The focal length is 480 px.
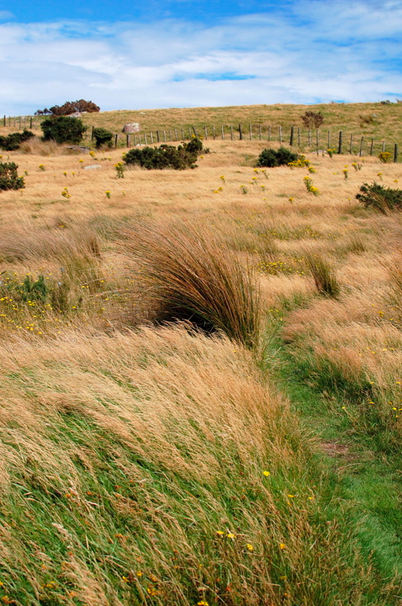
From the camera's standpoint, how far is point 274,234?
994 centimetres

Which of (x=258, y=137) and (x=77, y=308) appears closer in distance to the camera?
(x=77, y=308)

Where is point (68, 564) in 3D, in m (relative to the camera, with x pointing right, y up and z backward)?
(-0.49, -0.97, -1.79)

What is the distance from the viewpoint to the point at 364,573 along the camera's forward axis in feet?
6.48

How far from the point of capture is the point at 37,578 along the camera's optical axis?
176 centimetres

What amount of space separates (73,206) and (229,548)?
14.5 meters

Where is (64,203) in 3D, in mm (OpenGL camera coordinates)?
(-4452, 3239, -15677)

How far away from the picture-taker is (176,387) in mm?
3029

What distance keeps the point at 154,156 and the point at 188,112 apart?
3106cm

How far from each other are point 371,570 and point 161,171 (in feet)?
72.8

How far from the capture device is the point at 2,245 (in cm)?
807

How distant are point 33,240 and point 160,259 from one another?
176 inches

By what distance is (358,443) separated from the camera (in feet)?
10.0

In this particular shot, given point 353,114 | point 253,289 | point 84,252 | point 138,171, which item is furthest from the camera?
point 353,114

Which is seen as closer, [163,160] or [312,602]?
[312,602]

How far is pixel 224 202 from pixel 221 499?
13.1m

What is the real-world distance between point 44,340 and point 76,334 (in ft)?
1.23

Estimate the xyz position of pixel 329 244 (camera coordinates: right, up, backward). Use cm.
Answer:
(237, 109, -870)

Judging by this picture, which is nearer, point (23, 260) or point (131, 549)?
point (131, 549)

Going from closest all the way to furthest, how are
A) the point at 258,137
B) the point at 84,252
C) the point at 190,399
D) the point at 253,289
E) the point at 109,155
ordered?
the point at 190,399 → the point at 253,289 → the point at 84,252 → the point at 109,155 → the point at 258,137

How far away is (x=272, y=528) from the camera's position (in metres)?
1.99

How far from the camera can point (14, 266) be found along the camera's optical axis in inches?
298

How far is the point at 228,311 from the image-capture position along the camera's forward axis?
13.6ft
